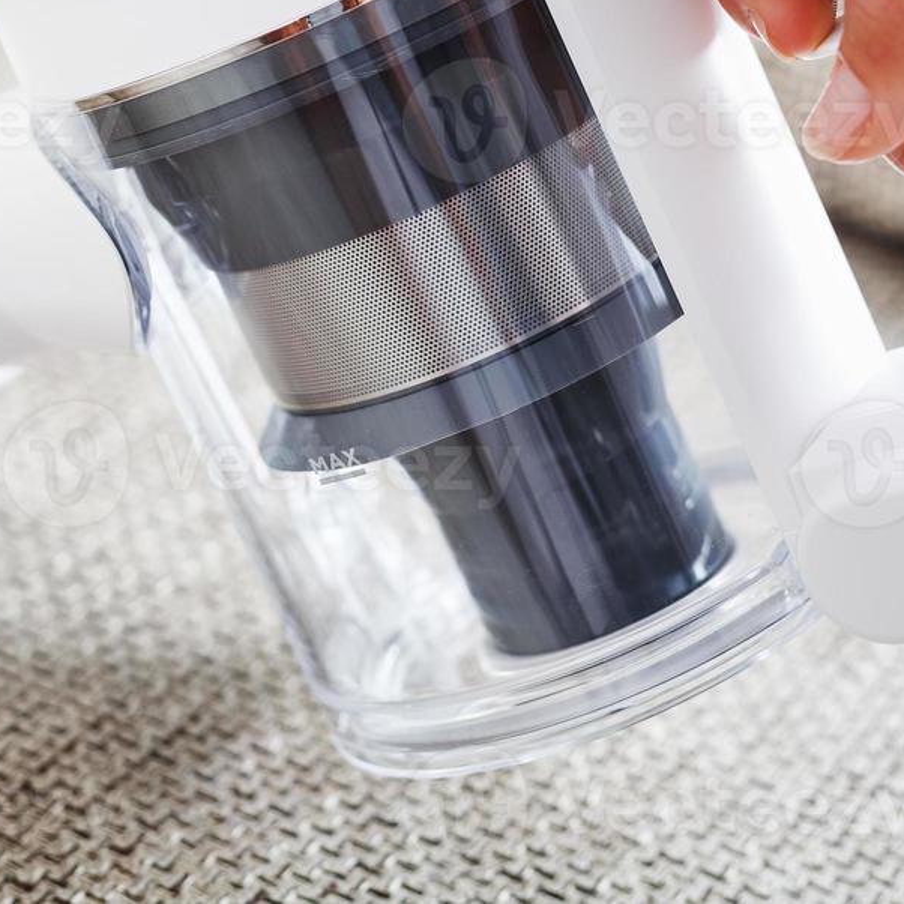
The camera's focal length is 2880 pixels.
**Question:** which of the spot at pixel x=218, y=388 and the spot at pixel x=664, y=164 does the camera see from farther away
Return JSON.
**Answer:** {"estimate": "spot at pixel x=218, y=388"}

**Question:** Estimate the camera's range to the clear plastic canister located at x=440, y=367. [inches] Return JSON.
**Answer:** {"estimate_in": 18.7}

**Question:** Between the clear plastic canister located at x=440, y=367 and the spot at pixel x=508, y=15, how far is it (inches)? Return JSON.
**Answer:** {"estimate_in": 2.3}

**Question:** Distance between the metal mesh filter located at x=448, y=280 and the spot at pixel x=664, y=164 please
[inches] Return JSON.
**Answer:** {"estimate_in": 1.6}

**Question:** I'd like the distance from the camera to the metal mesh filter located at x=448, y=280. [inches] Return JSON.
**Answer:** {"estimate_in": 18.5}

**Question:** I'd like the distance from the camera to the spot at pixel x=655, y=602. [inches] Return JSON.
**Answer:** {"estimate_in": 19.4}

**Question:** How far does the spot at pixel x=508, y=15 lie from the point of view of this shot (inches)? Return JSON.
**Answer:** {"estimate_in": 18.3}

